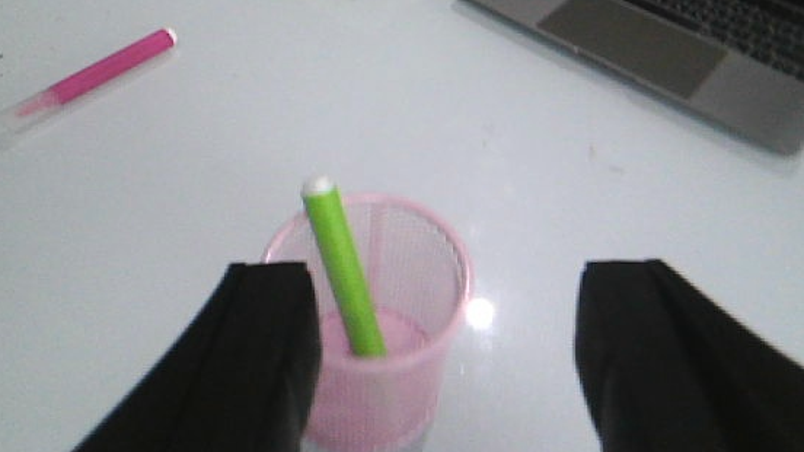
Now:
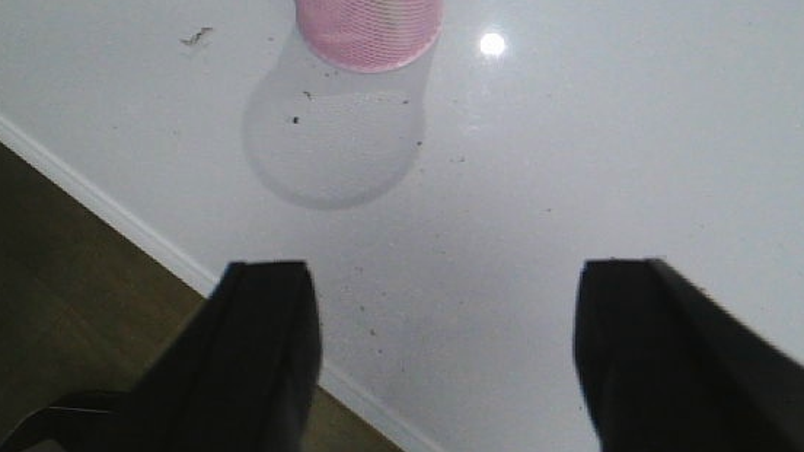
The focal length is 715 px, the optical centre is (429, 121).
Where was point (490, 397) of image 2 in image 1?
out of view
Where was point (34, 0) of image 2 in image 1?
[3, 349]
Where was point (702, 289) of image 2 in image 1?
out of view
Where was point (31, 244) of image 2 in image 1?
out of view
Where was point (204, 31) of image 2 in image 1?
hidden
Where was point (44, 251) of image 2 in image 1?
out of view
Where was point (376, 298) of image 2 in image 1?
out of view
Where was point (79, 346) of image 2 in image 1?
out of view
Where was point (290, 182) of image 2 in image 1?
out of view
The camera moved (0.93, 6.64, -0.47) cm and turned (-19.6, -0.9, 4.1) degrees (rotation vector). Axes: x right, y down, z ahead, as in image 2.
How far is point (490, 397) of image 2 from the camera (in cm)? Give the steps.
In image 1: out of view, so can't triangulate
Depth ≈ 31.6 cm
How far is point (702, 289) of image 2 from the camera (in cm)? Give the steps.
In image 1: out of view, so can't triangulate
Depth ≈ 34.0 cm
